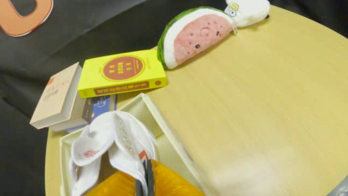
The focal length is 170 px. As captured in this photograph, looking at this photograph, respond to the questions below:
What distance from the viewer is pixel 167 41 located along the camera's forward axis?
1.641 feet

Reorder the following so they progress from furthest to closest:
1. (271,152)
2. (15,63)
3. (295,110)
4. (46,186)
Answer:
(15,63) > (46,186) > (295,110) > (271,152)

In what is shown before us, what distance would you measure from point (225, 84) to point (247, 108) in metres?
0.103

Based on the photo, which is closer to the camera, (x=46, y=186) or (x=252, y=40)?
(x=46, y=186)

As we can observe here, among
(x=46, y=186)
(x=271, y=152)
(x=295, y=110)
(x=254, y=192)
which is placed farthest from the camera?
(x=46, y=186)

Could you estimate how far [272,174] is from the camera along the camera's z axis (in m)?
0.261

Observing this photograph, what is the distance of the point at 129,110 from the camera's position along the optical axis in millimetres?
279

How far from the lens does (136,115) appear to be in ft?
0.954

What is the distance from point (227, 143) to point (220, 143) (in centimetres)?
1.5

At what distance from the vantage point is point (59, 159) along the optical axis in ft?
1.463

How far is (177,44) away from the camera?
1.635 feet

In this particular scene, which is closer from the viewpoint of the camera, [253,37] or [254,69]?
[254,69]

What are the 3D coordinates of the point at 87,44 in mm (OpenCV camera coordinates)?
(-365, -257, 645)

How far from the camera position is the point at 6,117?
1.815 ft

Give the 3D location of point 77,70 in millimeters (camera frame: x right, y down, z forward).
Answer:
(-344, -110, 551)

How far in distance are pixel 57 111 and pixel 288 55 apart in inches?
28.21

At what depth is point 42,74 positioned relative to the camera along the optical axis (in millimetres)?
630

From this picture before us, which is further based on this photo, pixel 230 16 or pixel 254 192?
pixel 230 16

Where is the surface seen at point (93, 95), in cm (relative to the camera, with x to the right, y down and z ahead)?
(-23.7, -0.6, 47.8)

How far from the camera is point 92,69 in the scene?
51.2 cm

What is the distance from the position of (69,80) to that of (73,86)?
0.035 metres

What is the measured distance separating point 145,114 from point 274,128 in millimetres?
274

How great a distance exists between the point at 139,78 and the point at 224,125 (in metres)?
0.274
